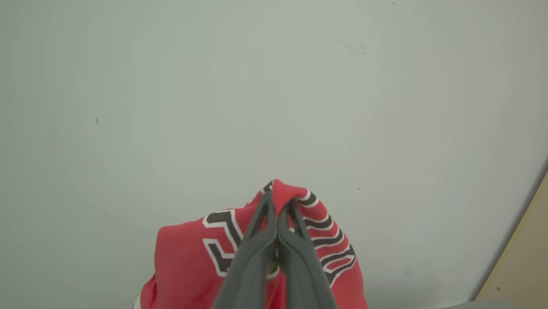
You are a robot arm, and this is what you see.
[request] How far into the scene is point (480, 177), counting from the camera? Tell me briefly.
[reply] Maybe 0.644 m.
[request] How far does the camera sit from point (150, 154)? Tell me briefly.
[reply] It's about 0.418 m away.
[request] What's the distance from my viewpoint to point (97, 56)? Tell me briefly.
[reply] 0.367 m from the camera.
[request] what is distance of point (453, 28) to the camera
Tell me briefly.
[reply] Depth: 0.489 m.
